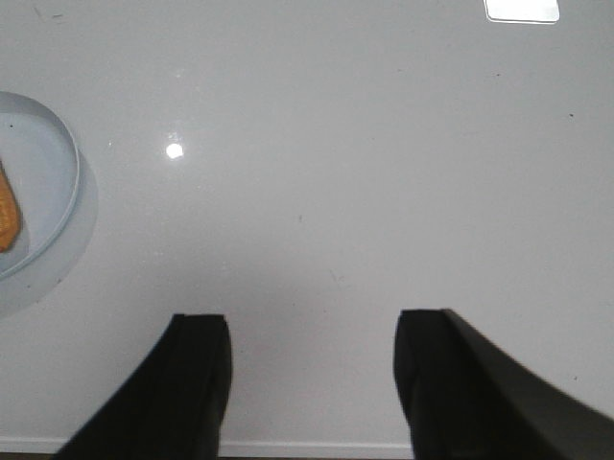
I want to know how far the spot at (471, 282) is from the camera. No need to be exact.
About 39 centimeters from the camera.
I want to know how far the spot at (501, 397) is from the camera. No need to be exact.
About 8 centimeters from the camera.
I want to know how far the spot at (604, 154) is from the camera. No need to be exact.
About 44 centimeters from the camera.
I want to know how far the spot at (403, 119) is from the camera. No need to be exact.
About 45 centimeters from the camera.
I want to know how far the spot at (271, 243) is from the camera. No need to be exact.
About 40 centimeters from the camera.
